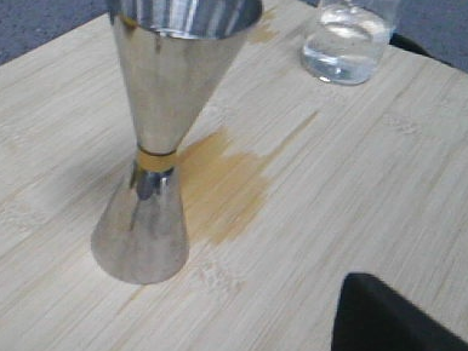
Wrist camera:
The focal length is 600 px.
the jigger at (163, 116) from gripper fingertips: 83 mm.
